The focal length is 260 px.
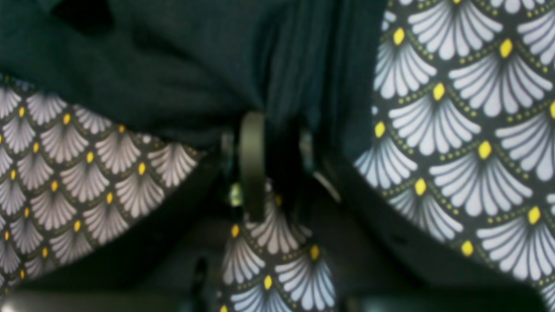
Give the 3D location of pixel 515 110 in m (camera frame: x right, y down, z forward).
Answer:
(0.092, -0.018, 0.100)

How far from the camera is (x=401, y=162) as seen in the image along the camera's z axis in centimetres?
11.0

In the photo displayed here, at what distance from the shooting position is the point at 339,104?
106 millimetres

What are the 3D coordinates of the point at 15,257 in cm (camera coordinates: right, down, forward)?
(-15.9, 6.2, 15.8)

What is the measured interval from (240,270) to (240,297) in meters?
0.013

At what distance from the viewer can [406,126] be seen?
4.31 inches

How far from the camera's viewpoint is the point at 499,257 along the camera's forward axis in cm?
10.3

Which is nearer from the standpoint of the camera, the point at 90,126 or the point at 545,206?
the point at 545,206

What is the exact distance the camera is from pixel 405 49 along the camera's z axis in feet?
0.358

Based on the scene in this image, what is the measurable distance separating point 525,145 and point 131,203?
0.179m

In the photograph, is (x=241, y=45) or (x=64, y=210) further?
(x=64, y=210)

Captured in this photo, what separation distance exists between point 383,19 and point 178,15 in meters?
0.087

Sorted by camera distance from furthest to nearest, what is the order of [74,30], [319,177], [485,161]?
[74,30]
[485,161]
[319,177]

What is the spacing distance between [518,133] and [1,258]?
11.03 inches

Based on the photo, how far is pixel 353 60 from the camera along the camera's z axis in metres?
0.105

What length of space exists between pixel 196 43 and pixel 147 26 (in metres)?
0.026

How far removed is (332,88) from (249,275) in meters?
0.093

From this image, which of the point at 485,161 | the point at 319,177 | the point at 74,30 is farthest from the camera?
the point at 74,30

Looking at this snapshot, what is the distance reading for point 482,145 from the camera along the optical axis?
0.103m

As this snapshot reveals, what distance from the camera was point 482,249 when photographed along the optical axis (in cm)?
10.4

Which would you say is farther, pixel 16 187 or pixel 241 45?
pixel 16 187

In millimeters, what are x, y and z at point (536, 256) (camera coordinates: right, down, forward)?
(99, 38, 100)

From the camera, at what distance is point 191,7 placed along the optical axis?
0.112 metres
